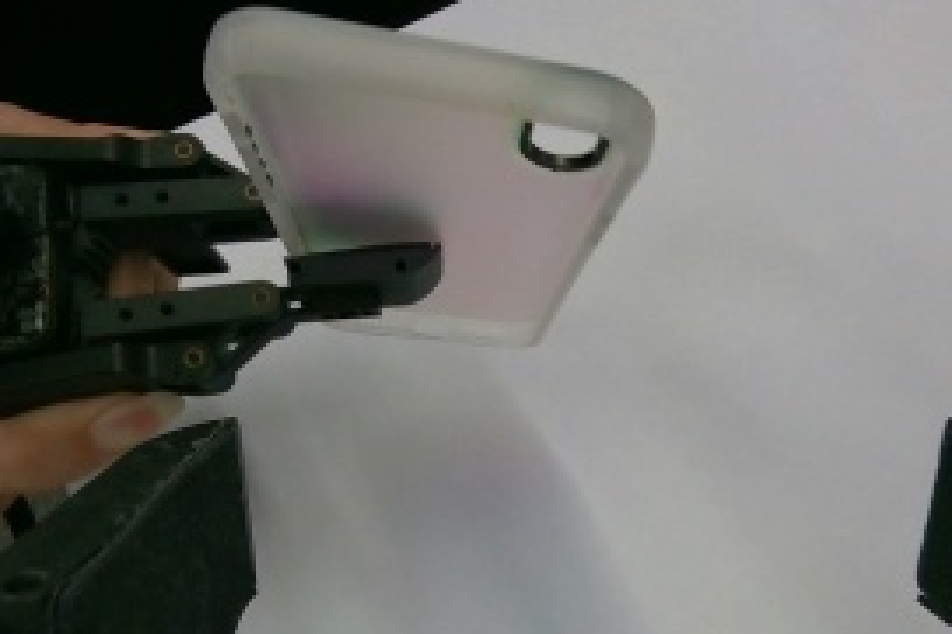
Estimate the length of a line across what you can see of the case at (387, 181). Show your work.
Real size ≈ 7.7 cm
Endpoints: (242, 154), (607, 222)
Size in pixels = sqrt((607 - 242)^2 + (222 - 154)^2) = 371 px
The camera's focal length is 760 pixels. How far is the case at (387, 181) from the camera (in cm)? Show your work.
Distance from the camera = focal length * real size / size in pixels = 760 * 7.7 / 371 = 15.8 cm
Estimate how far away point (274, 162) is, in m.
0.155
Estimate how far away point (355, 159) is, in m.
0.150
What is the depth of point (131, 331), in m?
0.186
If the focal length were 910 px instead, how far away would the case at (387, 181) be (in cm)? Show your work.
Distance from the camera = focal length * real size / size in pixels = 910 * 7.7 / 371 = 18.9 cm
